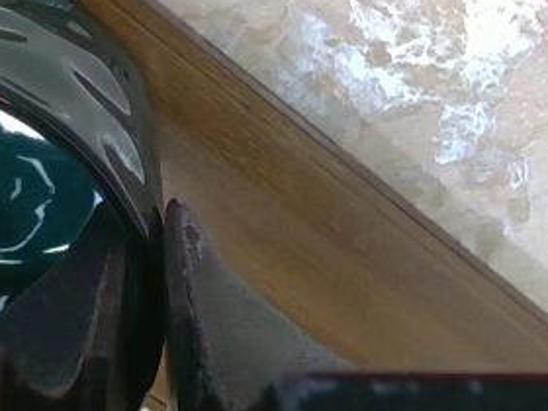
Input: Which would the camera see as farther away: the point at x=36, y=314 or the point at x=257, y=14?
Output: the point at x=257, y=14
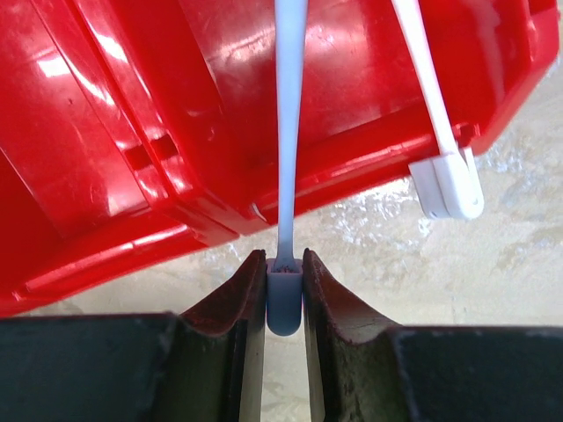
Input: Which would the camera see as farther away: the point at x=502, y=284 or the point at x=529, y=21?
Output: the point at x=502, y=284
